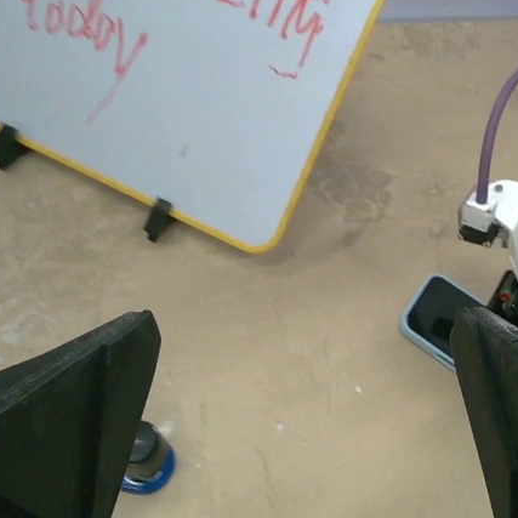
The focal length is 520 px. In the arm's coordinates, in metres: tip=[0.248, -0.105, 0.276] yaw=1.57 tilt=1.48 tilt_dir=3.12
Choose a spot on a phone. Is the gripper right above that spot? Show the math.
Phone: at (427, 318)
Spot straight below the gripper: (228, 497)
Error right in the image: about 0.162 m
Error up in the image: about 0.154 m
Image right, in the arm's axes = (cos(yaw), sin(yaw)) = (cos(1.57), sin(1.57)) = (0.001, 1.000)
Image up, in the arm's axes = (-sin(yaw), cos(yaw)) = (-1.000, 0.001)
Move = error right * image right + error up * image up = 0.162 * (0.001, 1.000) + 0.154 * (-1.000, 0.001) = (-0.154, 0.162) m
Goal = tip + move = (0.248, -0.105) + (-0.154, 0.162) = (0.094, 0.057) m
Distance to move = sqrt((-0.154)^2 + 0.162^2) = 0.224 m
Lined up (within 0.02 m)? 0.224 >= 0.02, so no
